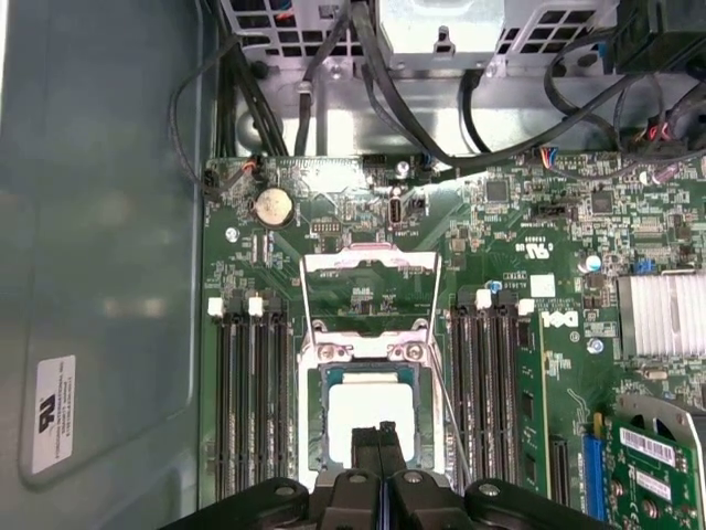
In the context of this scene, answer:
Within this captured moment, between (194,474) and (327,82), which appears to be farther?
(327,82)

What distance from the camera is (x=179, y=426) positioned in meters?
0.211

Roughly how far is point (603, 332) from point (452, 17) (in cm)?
17.6

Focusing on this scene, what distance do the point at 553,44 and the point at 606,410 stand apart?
20.5 cm

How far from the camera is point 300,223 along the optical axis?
24.2cm

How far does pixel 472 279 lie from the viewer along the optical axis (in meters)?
0.237

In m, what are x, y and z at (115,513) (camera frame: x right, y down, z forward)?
(-0.085, 0.088, 0.156)

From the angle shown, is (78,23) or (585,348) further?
(585,348)

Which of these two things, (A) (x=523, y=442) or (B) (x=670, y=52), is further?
(A) (x=523, y=442)

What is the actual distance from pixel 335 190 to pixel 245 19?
0.099m

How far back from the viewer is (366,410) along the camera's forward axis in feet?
0.728

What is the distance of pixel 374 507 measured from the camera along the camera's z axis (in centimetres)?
9.4

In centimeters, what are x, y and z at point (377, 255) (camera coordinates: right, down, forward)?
(1.4, -0.7, 23.4)

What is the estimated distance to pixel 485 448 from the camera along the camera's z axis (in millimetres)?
225

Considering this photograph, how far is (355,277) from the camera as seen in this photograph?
23.8cm

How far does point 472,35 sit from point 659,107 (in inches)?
5.41

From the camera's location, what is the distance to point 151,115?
0.188m

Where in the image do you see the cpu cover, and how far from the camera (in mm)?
(372, 256), 232 mm
